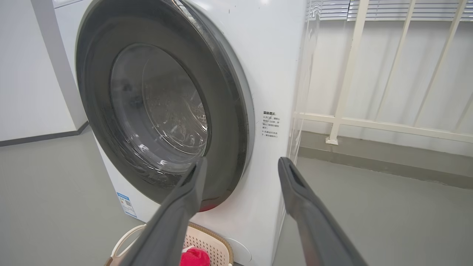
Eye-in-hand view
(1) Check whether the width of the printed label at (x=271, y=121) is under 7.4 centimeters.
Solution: yes
